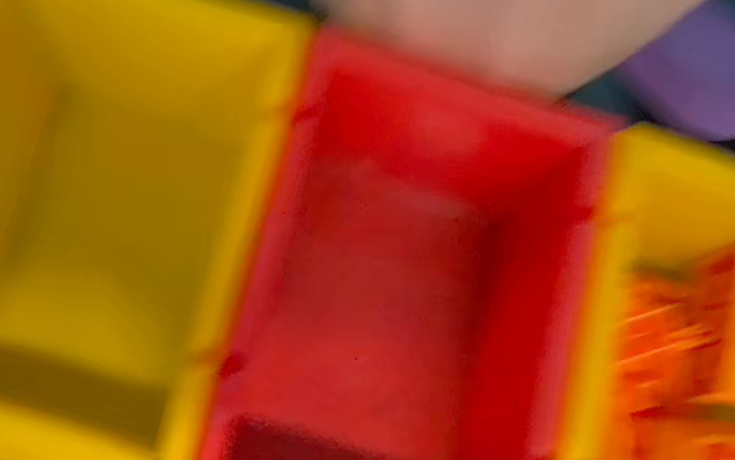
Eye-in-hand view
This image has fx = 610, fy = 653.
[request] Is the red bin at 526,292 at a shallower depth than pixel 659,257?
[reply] Yes
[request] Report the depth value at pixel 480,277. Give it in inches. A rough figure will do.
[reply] 12 in
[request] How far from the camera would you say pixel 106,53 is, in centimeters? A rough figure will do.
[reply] 26 cm
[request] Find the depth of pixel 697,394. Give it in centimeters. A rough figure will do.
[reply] 27 cm
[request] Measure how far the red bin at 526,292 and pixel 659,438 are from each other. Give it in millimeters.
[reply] 80 mm
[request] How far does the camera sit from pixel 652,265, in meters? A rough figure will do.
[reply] 0.31 m
